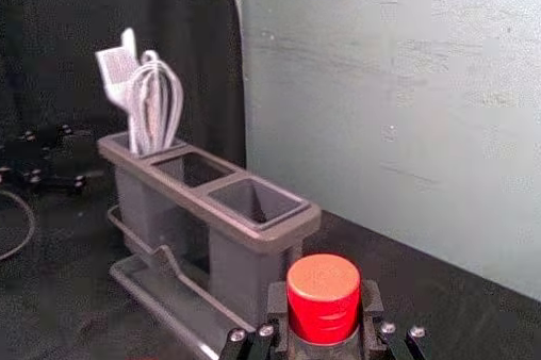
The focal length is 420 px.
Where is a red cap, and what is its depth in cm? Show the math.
Pixel: (324, 282)
Edge pixels: (323, 255), (323, 343)
Apparent size = 343 - 255 = 88 px
Real size ≈ 2.8 cm
Distance = focal length × real size / apparent size = 420 × 2.8 / 88 = 13.4 cm
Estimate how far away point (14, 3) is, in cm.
76.5
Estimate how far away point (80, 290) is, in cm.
44.3
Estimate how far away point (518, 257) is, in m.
0.77
